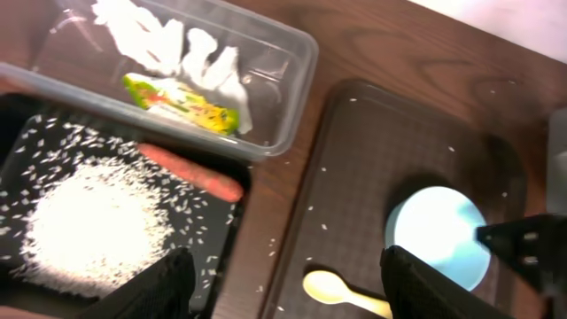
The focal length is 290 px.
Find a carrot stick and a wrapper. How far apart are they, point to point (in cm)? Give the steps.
Carrot stick: pixel (191, 173), depth: about 31.6 cm
Wrapper: pixel (182, 100), depth: about 29.6 cm
Gap across the image: about 7.6 cm
Depth gap = 31.6 - 29.6 = 2.0 cm
Total distance = sqrt(gap across the image^2 + depth gap^2) = sqrt(7.6^2 + 2.0^2) = 7.9 cm
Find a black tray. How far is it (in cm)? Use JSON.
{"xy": [29, 126], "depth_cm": 31.5}
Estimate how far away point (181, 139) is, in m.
0.32
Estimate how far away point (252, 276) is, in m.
0.33
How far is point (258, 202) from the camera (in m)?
0.34
